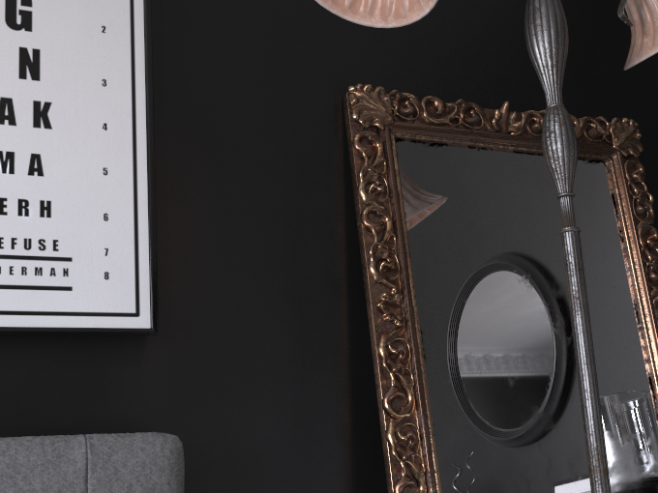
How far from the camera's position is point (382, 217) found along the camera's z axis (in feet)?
7.29

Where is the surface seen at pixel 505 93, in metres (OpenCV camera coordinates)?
(0.52, -0.45, 2.58)

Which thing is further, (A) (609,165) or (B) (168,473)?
(A) (609,165)

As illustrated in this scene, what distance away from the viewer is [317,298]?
215cm

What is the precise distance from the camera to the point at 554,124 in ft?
5.57

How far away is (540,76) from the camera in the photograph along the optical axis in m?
1.74

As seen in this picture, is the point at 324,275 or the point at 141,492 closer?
the point at 141,492

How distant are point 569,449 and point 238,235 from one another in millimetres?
1016

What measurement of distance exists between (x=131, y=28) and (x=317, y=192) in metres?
0.61

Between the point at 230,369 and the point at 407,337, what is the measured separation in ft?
1.47

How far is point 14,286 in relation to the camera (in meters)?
1.79

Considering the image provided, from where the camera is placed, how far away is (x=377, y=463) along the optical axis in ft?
6.93

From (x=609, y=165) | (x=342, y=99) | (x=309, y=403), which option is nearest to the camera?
(x=309, y=403)

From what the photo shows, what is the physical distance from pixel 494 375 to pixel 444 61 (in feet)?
3.00

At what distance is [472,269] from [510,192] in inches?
11.1

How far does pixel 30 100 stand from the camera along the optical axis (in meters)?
1.91

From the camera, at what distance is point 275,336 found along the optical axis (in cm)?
208

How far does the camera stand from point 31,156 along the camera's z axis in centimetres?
187

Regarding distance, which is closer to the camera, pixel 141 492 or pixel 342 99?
pixel 141 492

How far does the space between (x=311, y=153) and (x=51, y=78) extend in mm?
675

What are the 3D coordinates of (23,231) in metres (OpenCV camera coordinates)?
(-0.66, -0.03, 1.83)

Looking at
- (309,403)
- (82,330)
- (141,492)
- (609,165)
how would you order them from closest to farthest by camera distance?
(141,492) < (82,330) < (309,403) < (609,165)

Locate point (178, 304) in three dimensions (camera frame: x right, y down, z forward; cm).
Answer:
(-35, 13, 199)
